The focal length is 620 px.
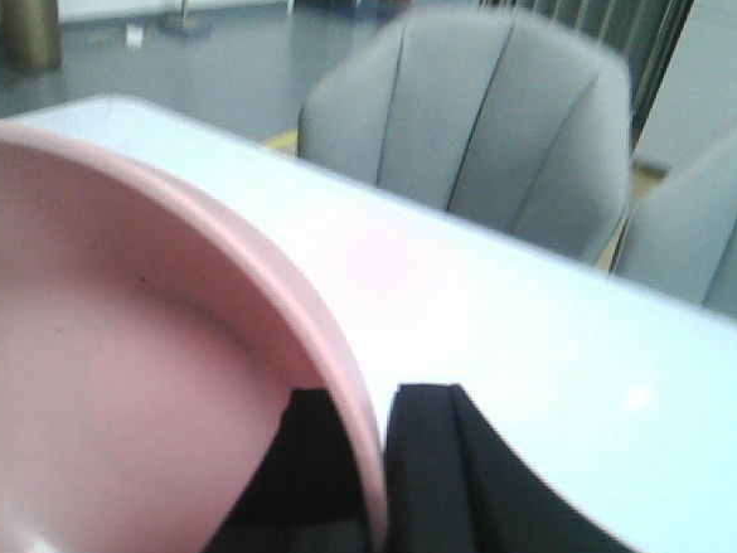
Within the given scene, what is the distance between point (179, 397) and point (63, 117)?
0.746 metres

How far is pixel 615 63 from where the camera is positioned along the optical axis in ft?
2.908

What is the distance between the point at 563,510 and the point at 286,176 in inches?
26.97

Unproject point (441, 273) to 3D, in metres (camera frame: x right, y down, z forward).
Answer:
(0.071, -0.003, 0.607)

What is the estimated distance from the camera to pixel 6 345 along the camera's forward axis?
0.489ft

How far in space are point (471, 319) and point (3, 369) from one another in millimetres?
440

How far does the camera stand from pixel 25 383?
0.151 metres

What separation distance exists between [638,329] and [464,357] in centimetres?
18.2

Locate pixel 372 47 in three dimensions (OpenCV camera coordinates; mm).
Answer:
(6, -351, 949)

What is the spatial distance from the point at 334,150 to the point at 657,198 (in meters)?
0.457

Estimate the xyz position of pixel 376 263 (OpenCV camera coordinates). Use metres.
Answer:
(0.007, -0.012, 0.605)

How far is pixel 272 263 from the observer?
99mm

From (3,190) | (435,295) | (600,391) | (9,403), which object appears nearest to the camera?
(3,190)

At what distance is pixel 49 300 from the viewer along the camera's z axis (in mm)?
147

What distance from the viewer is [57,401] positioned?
0.152m

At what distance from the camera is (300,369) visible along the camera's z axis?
13.4cm

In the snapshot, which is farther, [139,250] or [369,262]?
[369,262]

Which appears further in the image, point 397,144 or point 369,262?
point 397,144

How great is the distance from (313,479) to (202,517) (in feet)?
0.259

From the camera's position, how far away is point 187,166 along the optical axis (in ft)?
2.353

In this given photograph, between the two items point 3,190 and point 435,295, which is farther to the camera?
point 435,295

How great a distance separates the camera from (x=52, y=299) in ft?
0.483

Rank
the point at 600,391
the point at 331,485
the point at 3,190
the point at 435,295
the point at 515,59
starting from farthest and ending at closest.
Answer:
the point at 515,59
the point at 435,295
the point at 600,391
the point at 3,190
the point at 331,485
